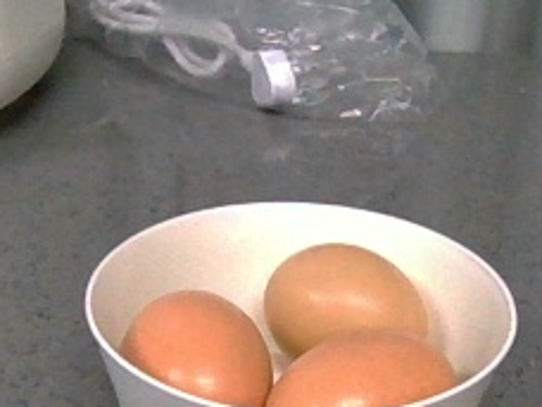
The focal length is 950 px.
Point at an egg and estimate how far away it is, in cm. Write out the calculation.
Position in the image: (191, 339)
Endpoints: (139, 313), (273, 380)
Size in the image = sqrt((273 - 139)**2 + (380 - 313)**2) = 150 px
Real size ~ 4.3 cm
Distance from the camera = focal length * real size / size in the image = 950 * 4.3 / 150 = 27.2 cm
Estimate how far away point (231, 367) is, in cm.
25.1
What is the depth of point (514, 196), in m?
0.45
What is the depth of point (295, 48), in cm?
53.5
